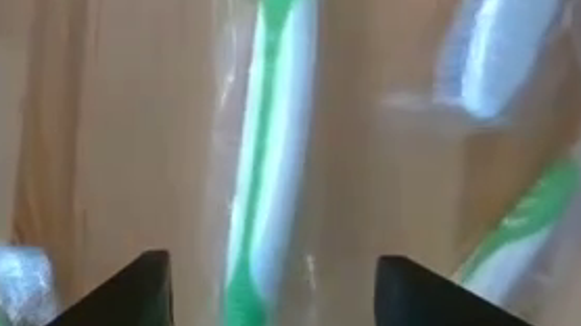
State how much farther from the camera pixel (42, 216) is than pixel (134, 322). In cm, please.
Approximately 4.6 cm.

So how far away from us is the green-handled toothbrush near (258, 193) in this picture (cm)?
Around 13.0 cm.

I'd like the distance from the camera to pixel (82, 207). In cm, please.
It's 12.5 cm away.

Tell me the distance from the viewpoint to pixel (416, 241). In cm, please.
Depth: 14.6 cm.

Find the depth of pixel (490, 15). In cm, please.
Pixel (490, 15) sits about 14.3 cm away.

